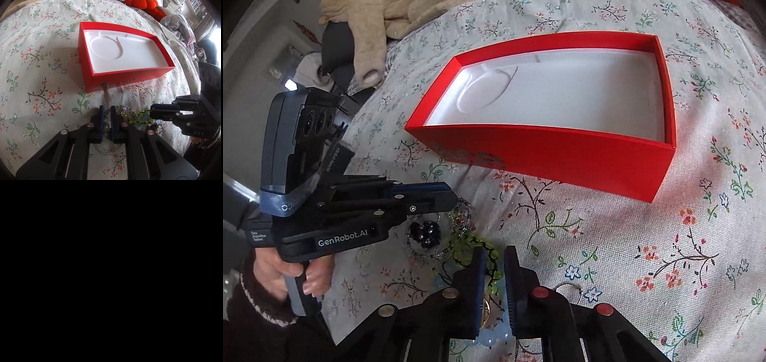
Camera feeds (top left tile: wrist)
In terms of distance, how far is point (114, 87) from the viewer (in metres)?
0.13

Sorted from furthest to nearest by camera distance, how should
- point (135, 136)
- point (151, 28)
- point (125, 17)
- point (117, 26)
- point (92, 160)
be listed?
point (151, 28), point (125, 17), point (117, 26), point (92, 160), point (135, 136)

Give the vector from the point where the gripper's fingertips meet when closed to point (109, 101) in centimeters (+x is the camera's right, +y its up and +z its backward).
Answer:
(0.4, 1.3, 0.3)

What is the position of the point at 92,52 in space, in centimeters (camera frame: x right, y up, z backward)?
(-1.8, 4.6, -10.5)

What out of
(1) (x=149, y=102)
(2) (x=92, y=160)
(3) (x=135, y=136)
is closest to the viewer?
(3) (x=135, y=136)

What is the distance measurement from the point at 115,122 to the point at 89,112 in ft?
0.14

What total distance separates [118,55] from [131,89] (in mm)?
60

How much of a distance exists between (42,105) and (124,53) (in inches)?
5.53

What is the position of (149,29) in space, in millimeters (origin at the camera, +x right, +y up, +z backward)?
(219, 300, -324)

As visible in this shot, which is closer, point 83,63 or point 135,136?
point 135,136

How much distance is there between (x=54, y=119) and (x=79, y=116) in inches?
1.40

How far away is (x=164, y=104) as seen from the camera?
4.85 inches

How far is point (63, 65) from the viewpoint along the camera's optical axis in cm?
11.8

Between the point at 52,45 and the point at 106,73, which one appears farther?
the point at 52,45

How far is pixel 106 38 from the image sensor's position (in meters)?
0.12

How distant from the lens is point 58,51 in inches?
4.72

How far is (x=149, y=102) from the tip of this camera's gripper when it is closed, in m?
0.08

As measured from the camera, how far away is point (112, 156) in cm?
9.8

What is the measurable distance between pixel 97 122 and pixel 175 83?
0.898ft

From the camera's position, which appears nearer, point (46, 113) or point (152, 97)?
point (46, 113)

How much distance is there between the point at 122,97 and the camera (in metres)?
0.14

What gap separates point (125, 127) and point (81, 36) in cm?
11.6

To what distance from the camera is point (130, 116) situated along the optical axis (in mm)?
128

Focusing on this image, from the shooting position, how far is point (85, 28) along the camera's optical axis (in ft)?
0.34

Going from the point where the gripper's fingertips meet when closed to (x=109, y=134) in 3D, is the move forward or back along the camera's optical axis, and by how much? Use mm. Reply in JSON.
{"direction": "back", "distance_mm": 21}

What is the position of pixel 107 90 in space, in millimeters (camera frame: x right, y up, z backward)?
(1, -4, -132)

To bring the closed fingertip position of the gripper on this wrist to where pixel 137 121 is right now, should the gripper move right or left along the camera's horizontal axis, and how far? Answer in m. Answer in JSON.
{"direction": "right", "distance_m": 0.049}
